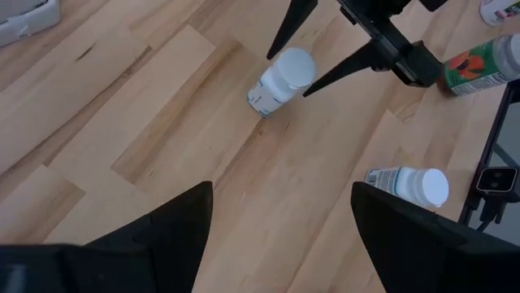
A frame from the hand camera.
Question: If I wanted my jaws lined up with the white bottle at (289, 74), how far would I slide sideways?
Answer: 0.015m to the right, roughly.

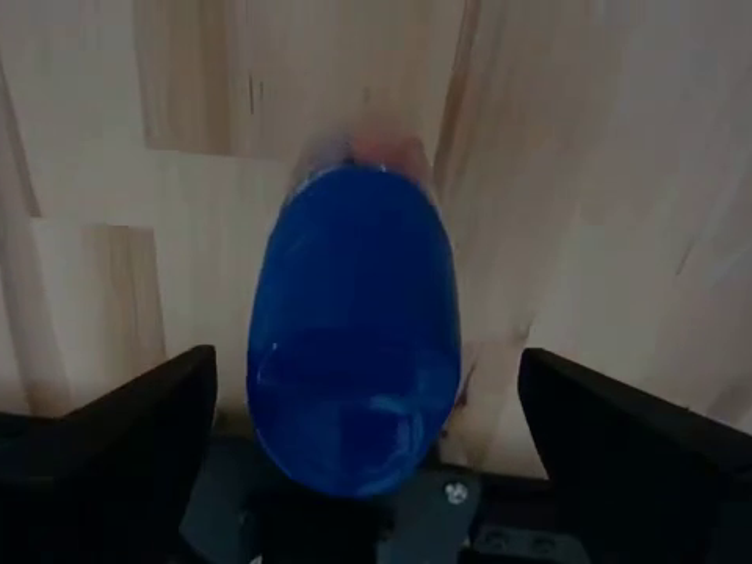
Question: If I wanted my jaws lined up with the blue bottle, how far would I slide sideways?
Answer: 0.006m to the left, roughly.

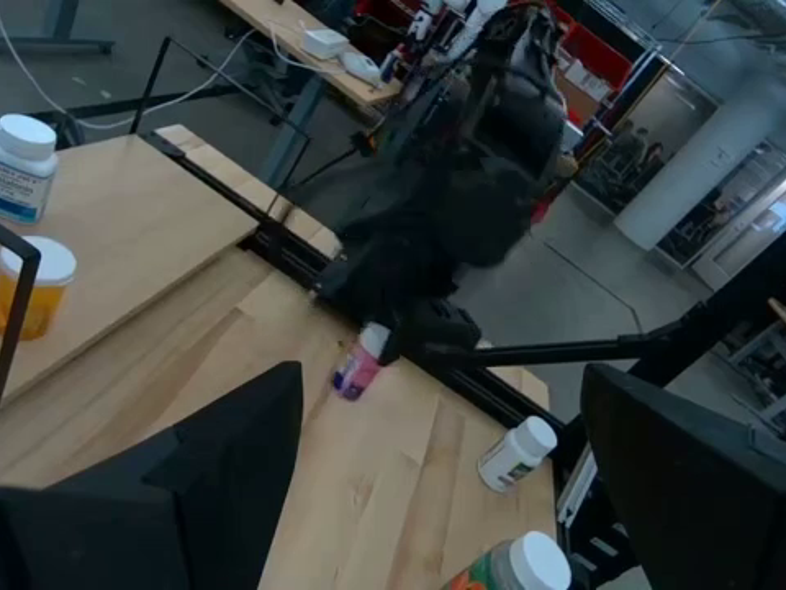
Question: If I wanted my jaws lined up with the pink bottle, how far would I slide sideways?
Answer: 0.060m to the left, roughly.

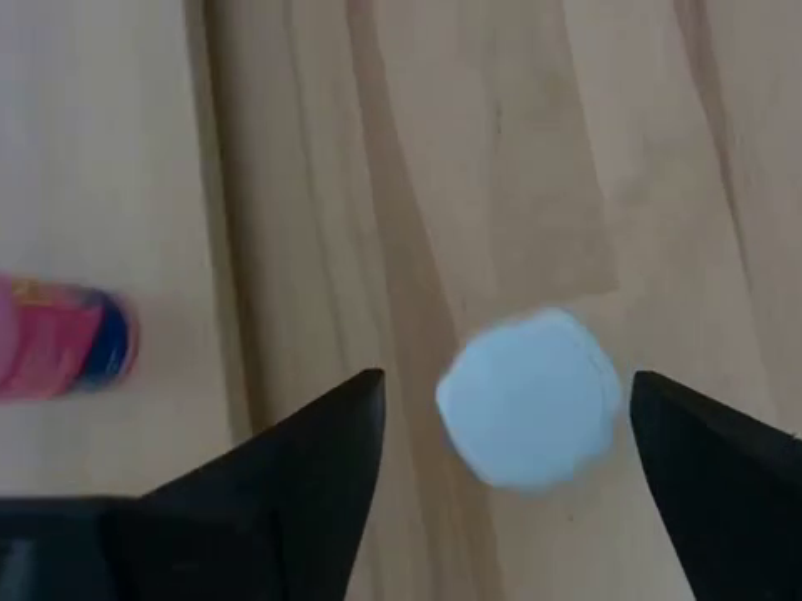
Question: If I wanted my jaws lined up with the pink bottle, how far would I slide sideways?
Answer: 0.138m to the left, roughly.

